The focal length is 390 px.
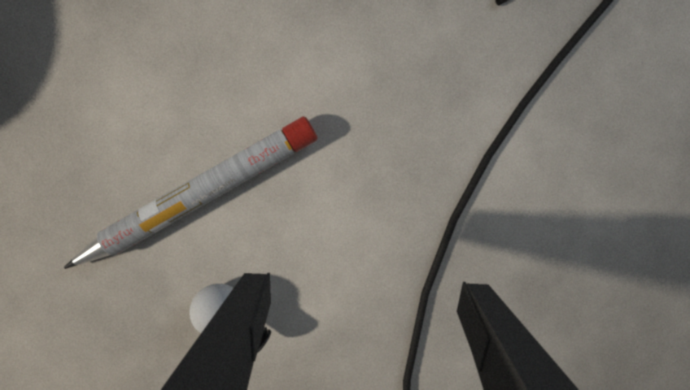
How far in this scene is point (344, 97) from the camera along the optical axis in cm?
18.0

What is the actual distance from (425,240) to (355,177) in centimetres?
4.7

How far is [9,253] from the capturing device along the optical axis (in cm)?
17.3

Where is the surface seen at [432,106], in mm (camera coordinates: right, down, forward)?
(41, -42, 185)

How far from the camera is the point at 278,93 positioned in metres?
0.177

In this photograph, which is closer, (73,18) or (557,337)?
(73,18)

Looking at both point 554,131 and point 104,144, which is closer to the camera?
point 104,144

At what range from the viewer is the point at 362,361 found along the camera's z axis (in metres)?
0.197

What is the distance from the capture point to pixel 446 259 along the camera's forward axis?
195mm

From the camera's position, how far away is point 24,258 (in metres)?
0.174

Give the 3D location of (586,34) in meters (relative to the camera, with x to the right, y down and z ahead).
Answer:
(0.117, -0.078, 0.188)

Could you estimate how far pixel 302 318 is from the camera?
0.191 metres

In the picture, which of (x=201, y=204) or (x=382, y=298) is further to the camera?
(x=382, y=298)

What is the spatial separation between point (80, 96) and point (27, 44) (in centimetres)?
2.9

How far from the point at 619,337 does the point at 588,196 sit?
0.266 feet

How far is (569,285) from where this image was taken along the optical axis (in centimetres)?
20.4

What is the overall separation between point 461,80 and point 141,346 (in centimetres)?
19.7

